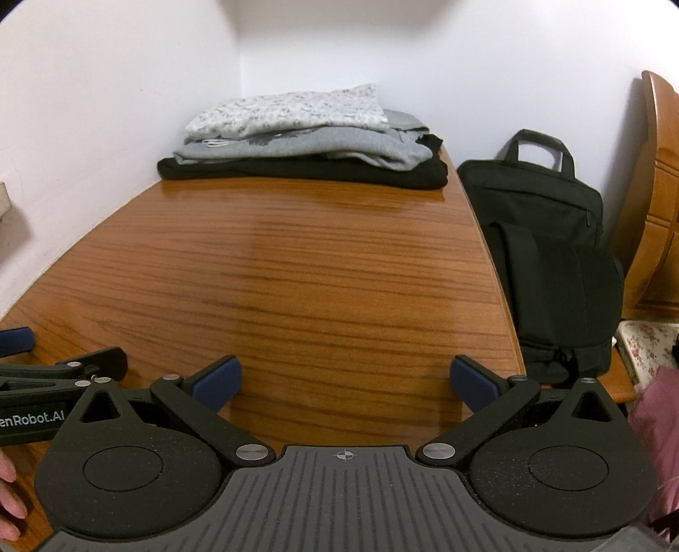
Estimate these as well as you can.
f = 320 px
Question: Point (114, 303) or point (162, 385), which one's closer?
Answer: Looks like point (162, 385).

Question: Point (238, 342) or point (381, 390), which one's closer?
Answer: Looks like point (381, 390).

Question: Point (90, 195) or point (245, 351), which one's closer?
Answer: Looks like point (245, 351).

Question: What's the distance from my viewpoint to point (131, 80)?
Answer: Maybe 27.2 cm.

Question: Let me check the distance from point (245, 351) to point (162, 385).
Answer: The distance is about 7.1 cm.

Question: Could you tell me how far apart point (131, 80) and point (381, 390) really are?
Answer: That's roughly 45.2 cm.

